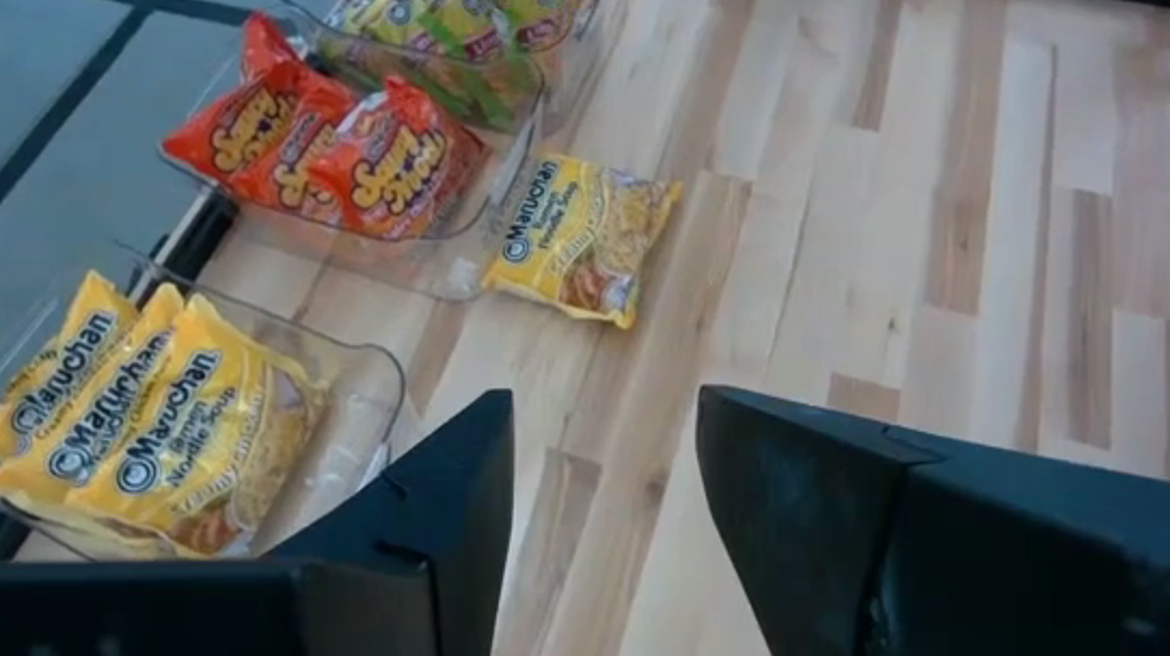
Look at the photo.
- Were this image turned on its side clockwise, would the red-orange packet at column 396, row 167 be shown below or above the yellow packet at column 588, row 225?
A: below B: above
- B
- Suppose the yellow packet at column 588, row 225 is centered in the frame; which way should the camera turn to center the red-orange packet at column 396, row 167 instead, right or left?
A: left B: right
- A
